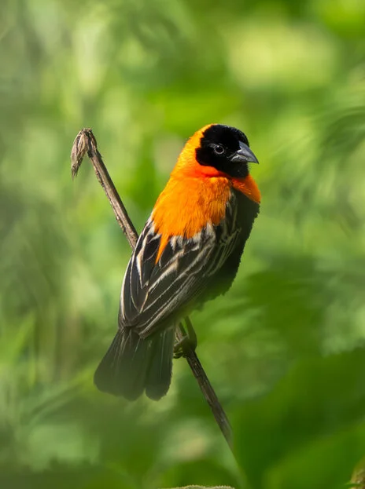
Q: Using depth, how far is point [310, 363] from the bird at [181, 258]? (in cm)
A: ~20.2 centimeters
Q: Using depth, how far is point [320, 366] from point [362, 360]? (in cm)
A: ~1.3 centimeters
Q: From the camera, how far is the bird at [181, 258]? (in cm)
A: ~52.3 centimeters
Q: What's the distance to point [362, 360] from the camera position? (in cm)
A: ~32.7 centimeters
Q: camera to point [310, 363] distance pls
(in cm)
A: ~32.7 centimeters
Q: Looking at this photo, what's the depth of point [320, 366]? (in cm)
A: ~32.5 centimeters
Q: What's the depth of point [236, 257] in this frame? (in cm)
A: ~52.7 centimeters
